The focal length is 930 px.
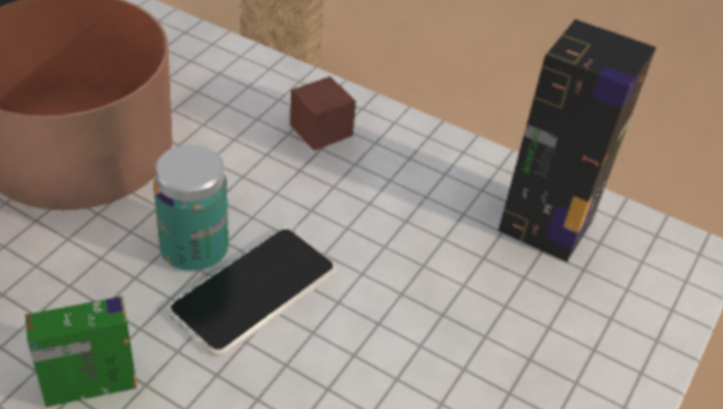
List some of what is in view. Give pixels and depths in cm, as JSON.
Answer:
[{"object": "phone", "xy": [251, 291], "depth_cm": 79.8}, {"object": "box", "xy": [81, 351], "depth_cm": 67.4}, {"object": "block", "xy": [322, 112], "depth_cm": 91.7}]

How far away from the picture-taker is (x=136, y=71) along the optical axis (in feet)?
3.16

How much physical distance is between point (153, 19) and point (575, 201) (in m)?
0.43

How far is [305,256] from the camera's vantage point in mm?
832

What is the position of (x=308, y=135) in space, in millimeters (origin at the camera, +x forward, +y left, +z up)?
(942, 54, 71)

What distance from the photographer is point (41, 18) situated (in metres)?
0.92

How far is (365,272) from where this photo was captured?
0.84 meters

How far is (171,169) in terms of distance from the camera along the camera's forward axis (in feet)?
2.50

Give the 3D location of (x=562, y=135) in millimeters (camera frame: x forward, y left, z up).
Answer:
(783, -165, 57)

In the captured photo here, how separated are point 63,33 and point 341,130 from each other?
30.6 centimetres

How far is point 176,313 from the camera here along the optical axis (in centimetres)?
77.4

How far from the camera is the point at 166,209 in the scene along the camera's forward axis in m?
0.76

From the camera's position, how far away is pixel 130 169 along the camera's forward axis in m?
0.86
